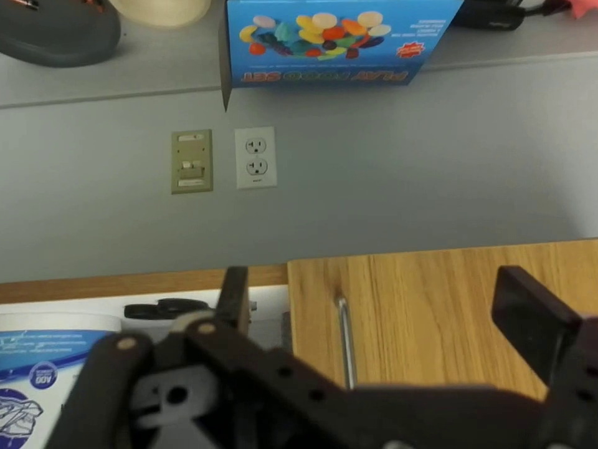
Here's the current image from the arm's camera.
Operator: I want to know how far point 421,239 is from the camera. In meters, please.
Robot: 0.739 meters
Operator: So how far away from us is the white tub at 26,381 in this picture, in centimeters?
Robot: 40.3 centimeters
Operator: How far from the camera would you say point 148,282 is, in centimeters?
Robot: 36.8 centimeters
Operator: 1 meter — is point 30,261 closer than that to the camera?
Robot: yes
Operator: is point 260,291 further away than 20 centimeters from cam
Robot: yes
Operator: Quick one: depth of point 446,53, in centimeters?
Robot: 84.0 centimeters
